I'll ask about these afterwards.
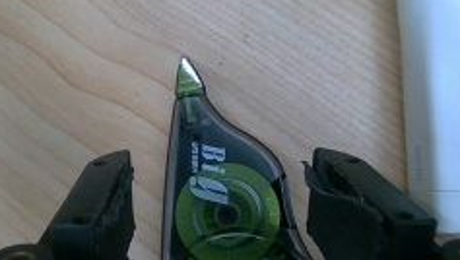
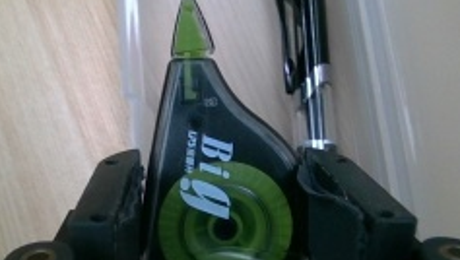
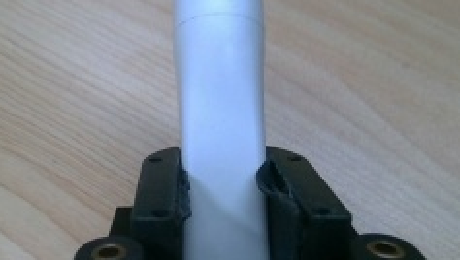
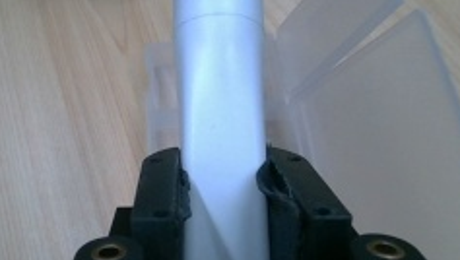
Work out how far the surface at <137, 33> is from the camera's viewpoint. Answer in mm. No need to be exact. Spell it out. two hundred fifty-three millimetres
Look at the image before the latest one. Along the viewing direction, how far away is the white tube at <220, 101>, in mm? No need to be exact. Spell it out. ninety-seven millimetres
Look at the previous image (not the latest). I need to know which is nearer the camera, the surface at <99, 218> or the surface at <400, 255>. the surface at <400, 255>
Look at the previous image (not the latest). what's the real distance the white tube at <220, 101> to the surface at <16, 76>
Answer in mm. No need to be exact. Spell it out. one hundred thirteen millimetres
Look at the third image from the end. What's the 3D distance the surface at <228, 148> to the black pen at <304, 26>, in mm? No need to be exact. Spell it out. sixty millimetres
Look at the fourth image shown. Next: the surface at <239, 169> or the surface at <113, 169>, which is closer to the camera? the surface at <239, 169>
